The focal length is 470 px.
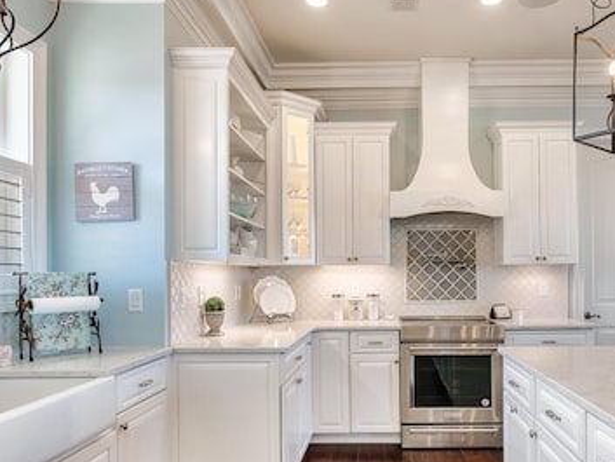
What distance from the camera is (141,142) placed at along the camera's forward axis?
9.00 feet

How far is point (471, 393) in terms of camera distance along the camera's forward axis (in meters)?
3.32

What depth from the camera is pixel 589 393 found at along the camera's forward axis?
4.27 ft

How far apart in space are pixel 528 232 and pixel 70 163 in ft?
10.6

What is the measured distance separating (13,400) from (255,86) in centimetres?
233

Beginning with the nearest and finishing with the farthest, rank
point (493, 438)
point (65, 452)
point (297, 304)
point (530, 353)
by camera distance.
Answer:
1. point (65, 452)
2. point (530, 353)
3. point (493, 438)
4. point (297, 304)

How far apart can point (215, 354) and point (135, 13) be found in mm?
1878

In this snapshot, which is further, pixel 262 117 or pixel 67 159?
pixel 262 117

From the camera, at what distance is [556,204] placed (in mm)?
3692

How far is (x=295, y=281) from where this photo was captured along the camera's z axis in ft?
13.9

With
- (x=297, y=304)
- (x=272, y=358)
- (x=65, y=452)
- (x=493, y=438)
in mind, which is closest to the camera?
(x=65, y=452)

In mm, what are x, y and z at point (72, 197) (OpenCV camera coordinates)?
(-1218, -153, 2748)

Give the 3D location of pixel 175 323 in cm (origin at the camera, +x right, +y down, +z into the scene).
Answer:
(-72, 53, 274)

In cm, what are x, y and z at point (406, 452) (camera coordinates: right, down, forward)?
(74, 165, 328)

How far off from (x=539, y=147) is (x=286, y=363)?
2.73 m

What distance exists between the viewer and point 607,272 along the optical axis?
12.5 feet

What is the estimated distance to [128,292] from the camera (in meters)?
2.66

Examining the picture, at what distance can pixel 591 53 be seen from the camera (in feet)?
12.2

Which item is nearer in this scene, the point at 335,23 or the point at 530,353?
the point at 530,353

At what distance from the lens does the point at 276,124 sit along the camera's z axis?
152 inches

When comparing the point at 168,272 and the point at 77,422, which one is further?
the point at 168,272

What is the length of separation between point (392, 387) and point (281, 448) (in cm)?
123

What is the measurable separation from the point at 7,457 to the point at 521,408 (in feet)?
6.08
